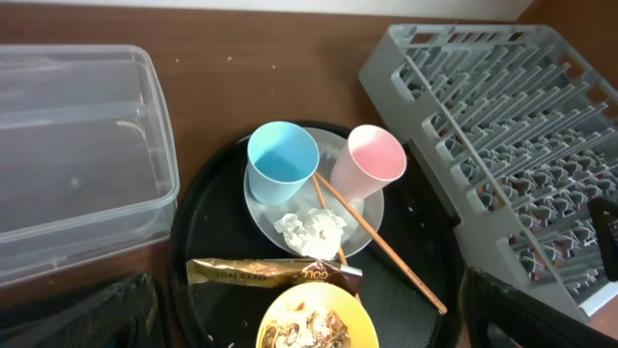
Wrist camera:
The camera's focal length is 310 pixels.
<question>Seen from the wrist camera, if the arm fetches the brown-gold crinkled wrapper and brings it back to the gripper's starting point, is the trip out a move to the left?</question>
<answer>Yes</answer>
<question>Which edge should a side-to-side scan start from, left or right, if the pink cup is meant to come ahead of the brown-gold crinkled wrapper?</question>
<answer>Right</answer>
<question>Measuring distance in pixels from the image's bottom edge, which of the white tissue or the pink cup is farther?</question>
<answer>The pink cup</answer>
